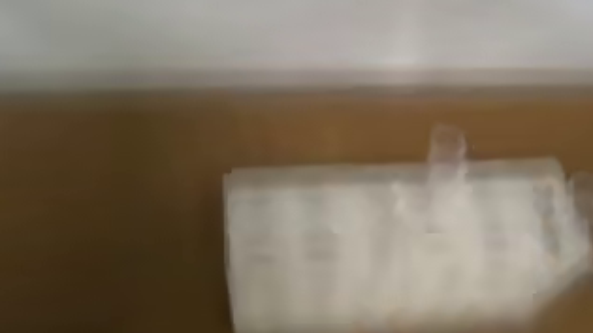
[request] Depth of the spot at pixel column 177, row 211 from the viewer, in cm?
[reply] About 42.0 cm
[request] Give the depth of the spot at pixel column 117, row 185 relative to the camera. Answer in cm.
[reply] About 43.0 cm
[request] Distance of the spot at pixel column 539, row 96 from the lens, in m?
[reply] About 0.496 m
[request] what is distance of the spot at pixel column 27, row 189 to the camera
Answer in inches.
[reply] About 16.7 in
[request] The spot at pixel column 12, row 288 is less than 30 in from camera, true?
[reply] Yes
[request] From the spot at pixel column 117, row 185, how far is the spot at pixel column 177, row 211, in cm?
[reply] About 4.7 cm
